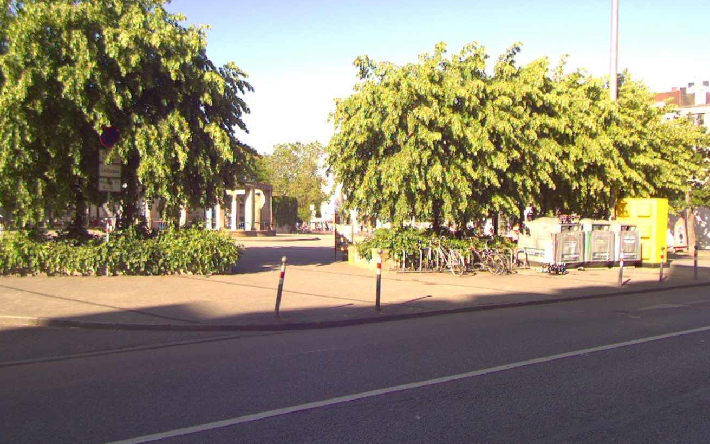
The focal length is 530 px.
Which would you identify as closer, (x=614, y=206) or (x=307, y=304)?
(x=307, y=304)

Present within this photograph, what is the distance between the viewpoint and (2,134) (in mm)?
11011

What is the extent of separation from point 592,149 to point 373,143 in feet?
25.0

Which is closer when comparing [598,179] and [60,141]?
[60,141]

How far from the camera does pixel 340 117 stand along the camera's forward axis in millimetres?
18091

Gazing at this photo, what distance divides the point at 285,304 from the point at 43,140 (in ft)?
24.2

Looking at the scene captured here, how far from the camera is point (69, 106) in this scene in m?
12.0

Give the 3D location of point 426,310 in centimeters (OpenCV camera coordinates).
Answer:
(128, 154, 986)

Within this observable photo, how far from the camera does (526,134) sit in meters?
17.9

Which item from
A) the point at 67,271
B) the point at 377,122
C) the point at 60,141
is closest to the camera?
the point at 60,141

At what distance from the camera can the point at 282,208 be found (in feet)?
237

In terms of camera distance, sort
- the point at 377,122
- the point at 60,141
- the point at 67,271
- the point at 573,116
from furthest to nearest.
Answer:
1. the point at 573,116
2. the point at 377,122
3. the point at 67,271
4. the point at 60,141

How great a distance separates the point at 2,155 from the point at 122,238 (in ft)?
10.9

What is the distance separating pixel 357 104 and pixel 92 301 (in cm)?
1075

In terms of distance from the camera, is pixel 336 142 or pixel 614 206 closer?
pixel 336 142

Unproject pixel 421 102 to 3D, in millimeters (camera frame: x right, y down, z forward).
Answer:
(1957, -3425, 16183)

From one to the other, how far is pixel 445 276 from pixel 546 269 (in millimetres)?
4286

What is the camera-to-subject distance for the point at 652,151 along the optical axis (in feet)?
68.6

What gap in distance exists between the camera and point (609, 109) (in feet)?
64.8

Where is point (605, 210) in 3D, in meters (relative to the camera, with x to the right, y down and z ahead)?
(9.44, -0.43, 21.26)

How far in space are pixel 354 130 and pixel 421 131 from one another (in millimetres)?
2140

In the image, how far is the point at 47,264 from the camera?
1247cm

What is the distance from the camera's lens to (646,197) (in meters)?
20.7
